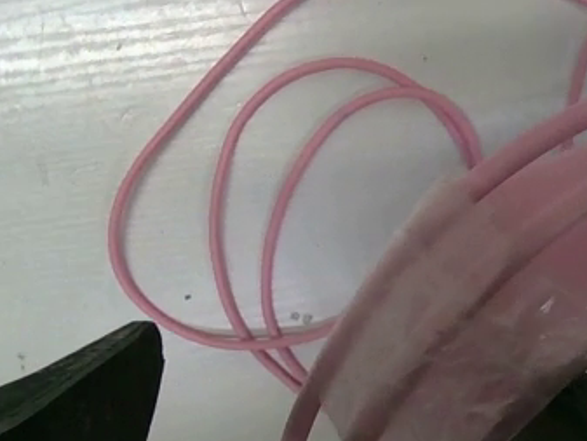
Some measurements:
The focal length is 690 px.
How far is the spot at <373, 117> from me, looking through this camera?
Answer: about 268 millimeters
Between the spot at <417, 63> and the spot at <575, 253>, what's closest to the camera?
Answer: the spot at <575, 253>
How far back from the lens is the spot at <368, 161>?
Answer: about 272 millimeters
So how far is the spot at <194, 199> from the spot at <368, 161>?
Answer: about 70 millimeters
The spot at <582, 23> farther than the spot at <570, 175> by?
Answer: about 140 millimeters
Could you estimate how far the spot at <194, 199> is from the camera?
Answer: about 276 millimeters
